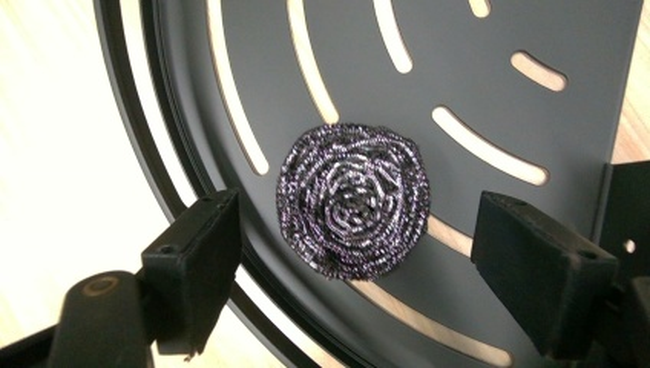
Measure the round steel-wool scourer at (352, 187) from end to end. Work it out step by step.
Physical span ≈ 5.6 cm
Edge pixels: (352, 124), (352, 278)
Apparent span = 278 − 124 = 154 px
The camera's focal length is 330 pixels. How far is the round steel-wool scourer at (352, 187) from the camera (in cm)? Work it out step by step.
Distance from the camera = focal length × physical span / apparent span = 330 × 5.6 / 154 = 12.0 cm
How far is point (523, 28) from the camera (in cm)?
14.5
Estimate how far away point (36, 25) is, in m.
0.176
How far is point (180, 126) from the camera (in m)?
0.164
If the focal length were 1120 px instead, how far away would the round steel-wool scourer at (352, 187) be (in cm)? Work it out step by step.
Distance from the camera = focal length × physical span / apparent span = 1120 × 5.6 / 154 = 40.7 cm
